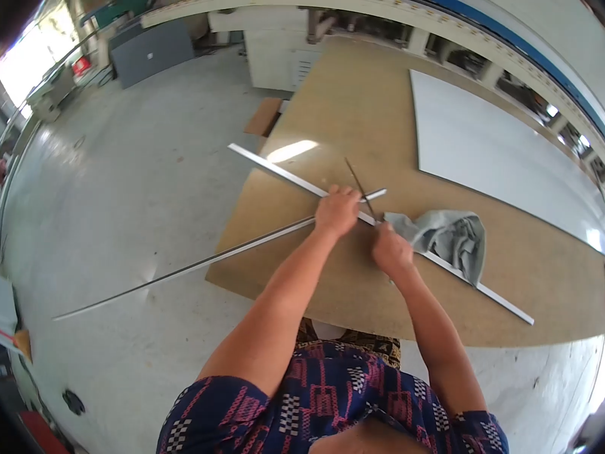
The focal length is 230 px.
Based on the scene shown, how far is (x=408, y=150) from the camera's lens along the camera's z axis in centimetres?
57.2

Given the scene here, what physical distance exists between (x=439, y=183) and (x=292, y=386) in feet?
1.944

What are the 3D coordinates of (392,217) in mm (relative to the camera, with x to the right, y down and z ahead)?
(209, -21, 510)

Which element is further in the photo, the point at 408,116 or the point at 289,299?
the point at 408,116

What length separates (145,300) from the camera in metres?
0.997

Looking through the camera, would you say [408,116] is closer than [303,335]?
No

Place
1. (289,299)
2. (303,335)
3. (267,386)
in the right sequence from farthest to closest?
(303,335), (289,299), (267,386)

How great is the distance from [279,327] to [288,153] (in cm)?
46.1

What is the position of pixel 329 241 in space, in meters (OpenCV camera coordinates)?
(0.050, 0.027, 0.430)

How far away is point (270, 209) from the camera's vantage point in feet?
1.749

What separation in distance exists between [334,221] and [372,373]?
293mm

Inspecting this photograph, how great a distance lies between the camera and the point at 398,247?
1.367 feet

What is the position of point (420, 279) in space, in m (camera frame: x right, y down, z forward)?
(0.207, 0.096, 0.367)

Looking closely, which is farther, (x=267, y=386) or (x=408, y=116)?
(x=408, y=116)

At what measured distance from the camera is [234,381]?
173mm

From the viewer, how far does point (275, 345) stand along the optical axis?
243 mm

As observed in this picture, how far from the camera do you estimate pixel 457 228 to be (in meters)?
0.502

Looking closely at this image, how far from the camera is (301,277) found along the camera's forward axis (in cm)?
34.5

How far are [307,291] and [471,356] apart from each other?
1.206m

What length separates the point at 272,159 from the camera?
1.958 ft

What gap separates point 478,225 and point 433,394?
462 millimetres

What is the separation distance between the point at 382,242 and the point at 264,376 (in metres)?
0.325

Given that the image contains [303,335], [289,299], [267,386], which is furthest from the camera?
[303,335]
